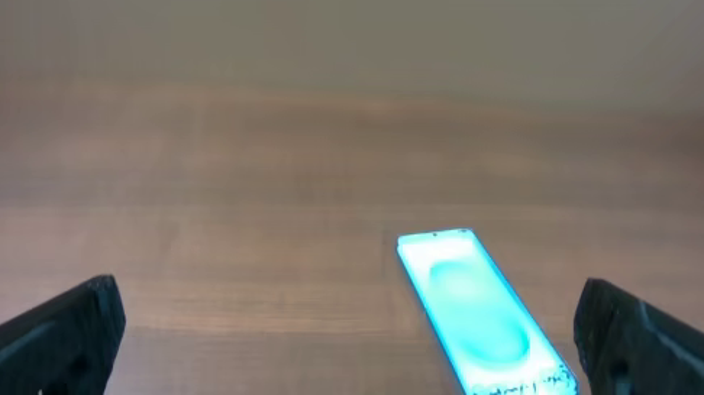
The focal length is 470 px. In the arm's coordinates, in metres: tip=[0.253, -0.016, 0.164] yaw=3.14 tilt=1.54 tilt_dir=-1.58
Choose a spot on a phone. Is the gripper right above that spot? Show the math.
Phone: at (506, 360)
Going straight down, the gripper lands: below the image
Error right in the image ≈ 0.110 m
Error up in the image ≈ 0.118 m
Image right, in the arm's axes = (cos(yaw), sin(yaw)) = (cos(3.14), sin(3.14)) = (-1.000, 0.002)
Image up, in the arm's axes = (-sin(yaw), cos(yaw)) = (-0.002, -1.000)
Move = error right · image right + error up · image up = 0.110 · (-1.000, 0.002) + 0.118 · (-0.002, -1.000) = (-0.110, -0.118) m
Goal = tip + move = (0.253, -0.016) + (-0.110, -0.118) = (0.143, -0.134) m
Length of the move = √((-0.110)² + (-0.118)²) = 0.161 m
Lined up (within 0.02 m)? 0.161 ≥ 0.02, so no
